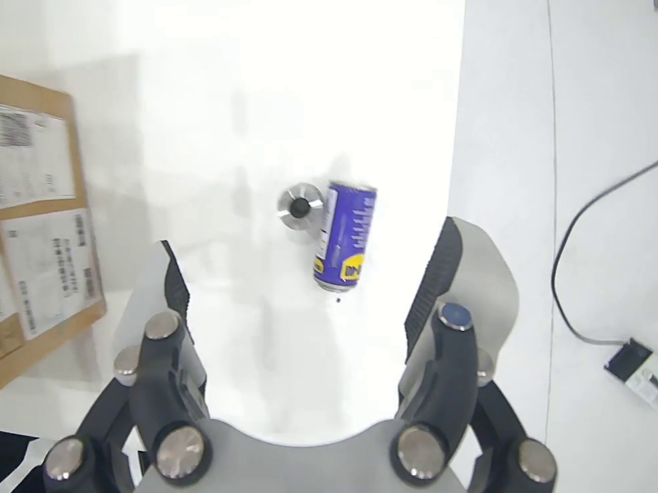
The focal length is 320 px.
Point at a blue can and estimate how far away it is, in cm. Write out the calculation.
Location: (350, 205)
Endpoints: (333, 291), (353, 184)
Size in pixels = sqrt((353 - 333)^2 + (291 - 184)^2) = 109 px
Real size: about 9.6 cm
Distance = focal length * real size / size in pixels = 320 * 9.6 / 109 = 28.2 cm
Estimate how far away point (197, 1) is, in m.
0.29
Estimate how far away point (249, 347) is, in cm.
35.2
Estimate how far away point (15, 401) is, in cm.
38.2
